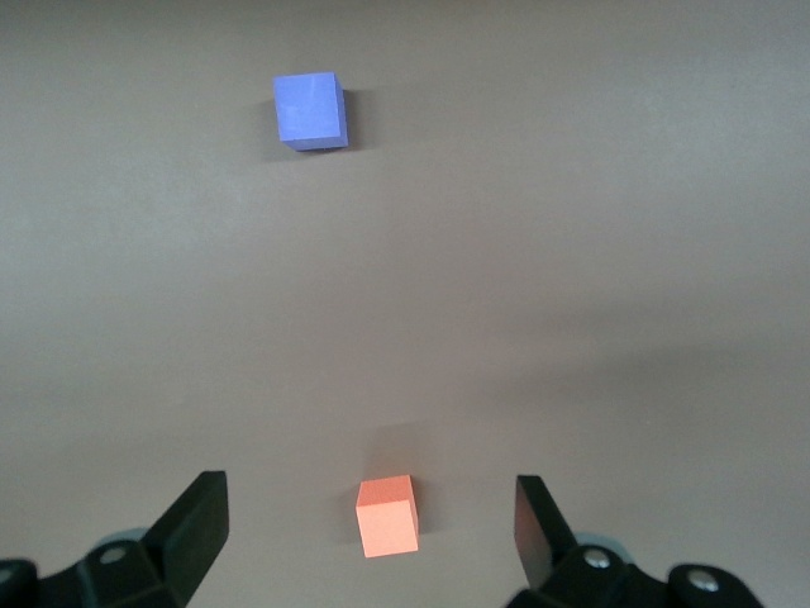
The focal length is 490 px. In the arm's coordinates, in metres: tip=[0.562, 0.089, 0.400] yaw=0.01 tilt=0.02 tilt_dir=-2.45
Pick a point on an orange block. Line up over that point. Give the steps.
Orange block: at (387, 514)
Spot straight below the gripper: (401, 313)
Error right in the image ≈ -0.017 m
Error up in the image ≈ -0.220 m
Image right, in the arm's axes = (cos(yaw), sin(yaw)) = (cos(0.01), sin(0.01)) = (1.000, 0.010)
Image up, in the arm's axes = (-sin(yaw), cos(yaw)) = (-0.010, 1.000)
Move = error right × image right + error up × image up = -0.017 × (1.000, 0.010) + (-0.220) × (-0.010, 1.000) = (-0.015, -0.220) m
Goal = tip + move = (0.562, 0.089) + (-0.015, -0.220) = (0.547, -0.131) m
Distance to move = √((-0.015)² + (-0.220)²) = 0.221 m
Lined up already (within 0.02 m)? 0.221 ≥ 0.02, so no
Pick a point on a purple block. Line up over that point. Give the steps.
Purple block: at (309, 110)
Spot straight below the gripper: (401, 313)
Error right in the image ≈ -0.084 m
Error up in the image ≈ 0.208 m
Image right, in the arm's axes = (cos(yaw), sin(yaw)) = (cos(0.01), sin(0.01)) = (1.000, 0.010)
Image up, in the arm's axes = (-sin(yaw), cos(yaw)) = (-0.010, 1.000)
Move = error right × image right + error up × image up = -0.084 × (1.000, 0.010) + 0.208 × (-0.010, 1.000) = (-0.086, 0.207) m
Goal = tip + move = (0.562, 0.089) + (-0.086, 0.207) = (0.476, 0.296) m
Distance to move = √((-0.086)² + 0.207²) = 0.224 m
Lined up already (within 0.02 m)? 0.224 ≥ 0.02, so no
